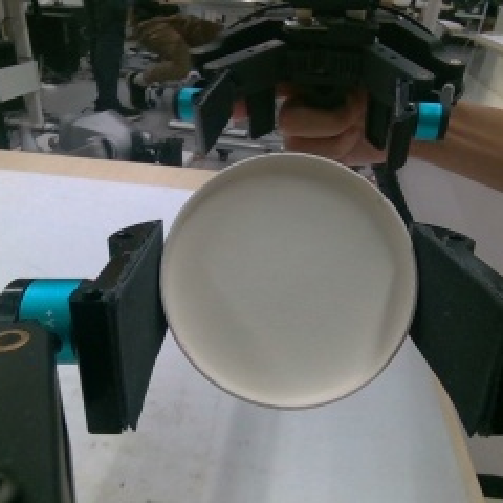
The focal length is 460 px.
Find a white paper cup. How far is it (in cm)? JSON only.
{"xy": [290, 286], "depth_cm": 8.7}
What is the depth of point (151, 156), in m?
1.914
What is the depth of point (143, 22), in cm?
322.6
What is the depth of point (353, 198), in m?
0.086
